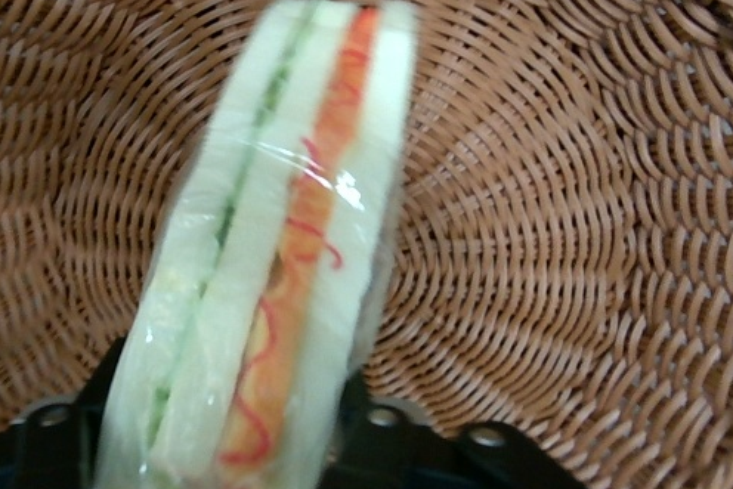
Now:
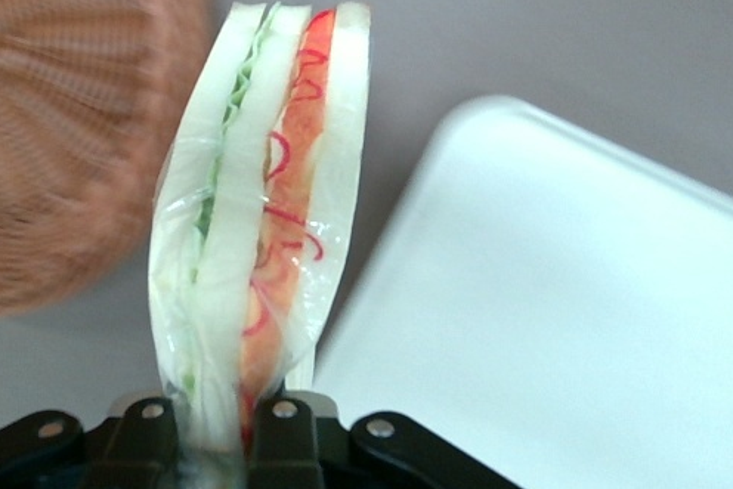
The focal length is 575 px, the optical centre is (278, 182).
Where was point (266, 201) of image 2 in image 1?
moved
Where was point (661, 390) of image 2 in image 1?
out of view
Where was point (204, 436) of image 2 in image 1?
moved
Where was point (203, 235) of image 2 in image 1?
moved
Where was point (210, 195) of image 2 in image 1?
moved
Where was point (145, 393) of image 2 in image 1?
on the gripper
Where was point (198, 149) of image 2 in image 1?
moved
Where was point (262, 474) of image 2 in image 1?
on the gripper
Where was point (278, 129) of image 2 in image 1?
moved
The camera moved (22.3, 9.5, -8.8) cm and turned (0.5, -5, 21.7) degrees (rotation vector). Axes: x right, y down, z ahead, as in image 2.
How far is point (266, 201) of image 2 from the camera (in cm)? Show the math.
In image 1: it moved, so can't triangulate
Estimated depth ≈ 13.8 cm
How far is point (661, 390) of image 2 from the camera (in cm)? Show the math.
In image 1: out of view, so can't triangulate
Estimated depth ≈ 34.0 cm
